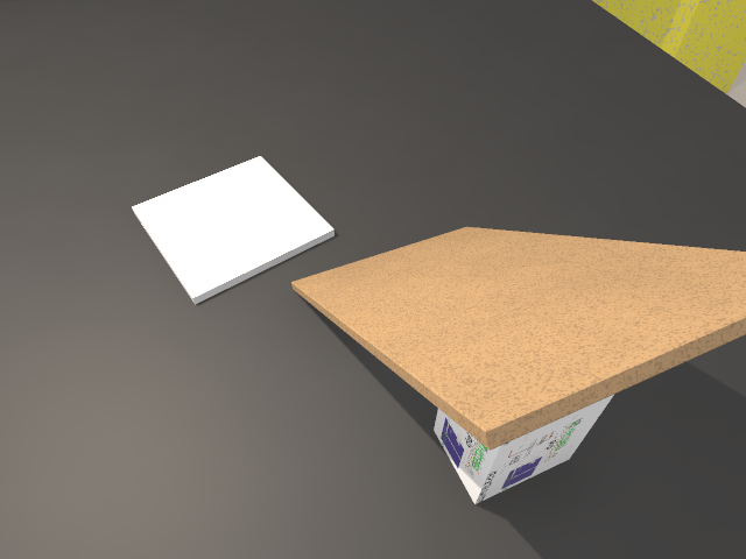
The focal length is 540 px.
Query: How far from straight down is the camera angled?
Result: 41 deg
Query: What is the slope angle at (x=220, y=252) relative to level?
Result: 0 deg
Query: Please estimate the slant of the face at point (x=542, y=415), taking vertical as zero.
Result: 39 deg
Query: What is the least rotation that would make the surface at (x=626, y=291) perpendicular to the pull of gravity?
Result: 38 deg
